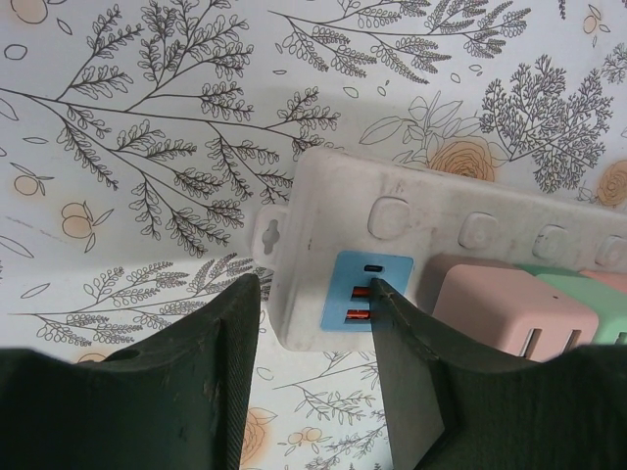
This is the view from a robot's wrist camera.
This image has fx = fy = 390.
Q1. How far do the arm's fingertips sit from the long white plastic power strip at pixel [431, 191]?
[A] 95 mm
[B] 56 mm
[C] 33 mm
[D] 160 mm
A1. [B]

